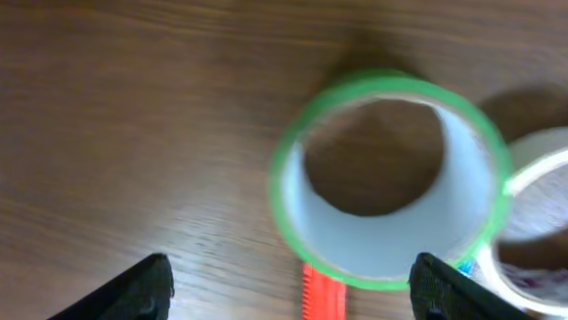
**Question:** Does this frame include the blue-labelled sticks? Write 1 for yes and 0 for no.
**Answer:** 0

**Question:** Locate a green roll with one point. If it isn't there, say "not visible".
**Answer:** (387, 179)

